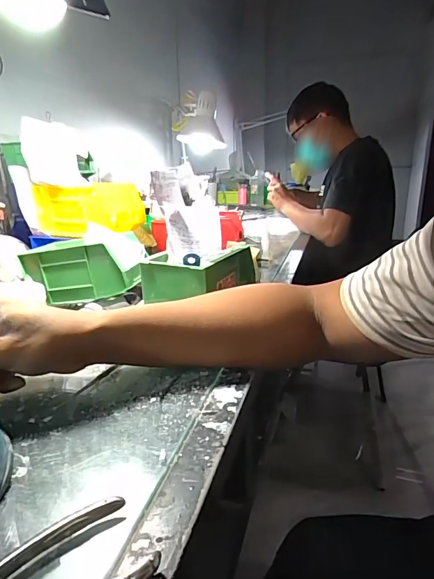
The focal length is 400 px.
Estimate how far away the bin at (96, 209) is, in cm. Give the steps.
Endpoints: (36, 211), (144, 209)
Physical size ~ 19.5 cm
Size in pixels = sqrt((144 - 36)**2 + (211 - 209)**2) = 108 px
Distance = focal length * physical size / size in pixels = 400 * 19.5 / 108 = 72.2 cm
